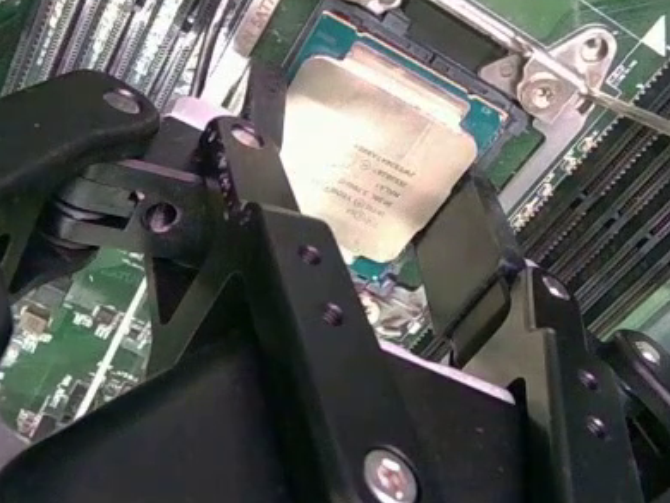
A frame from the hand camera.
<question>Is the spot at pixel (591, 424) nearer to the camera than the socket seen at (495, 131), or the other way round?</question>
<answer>The spot at pixel (591, 424)</answer>
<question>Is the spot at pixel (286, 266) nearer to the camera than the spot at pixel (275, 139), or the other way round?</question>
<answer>The spot at pixel (286, 266)</answer>
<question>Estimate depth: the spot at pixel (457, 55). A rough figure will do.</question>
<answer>About 14 centimeters</answer>
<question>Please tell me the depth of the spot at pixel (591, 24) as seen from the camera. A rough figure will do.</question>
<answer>About 14 centimeters</answer>
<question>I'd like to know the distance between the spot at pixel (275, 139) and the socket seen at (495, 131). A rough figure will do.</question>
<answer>About 5 centimeters</answer>
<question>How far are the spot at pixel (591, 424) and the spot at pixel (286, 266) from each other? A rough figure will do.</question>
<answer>About 4 centimeters</answer>
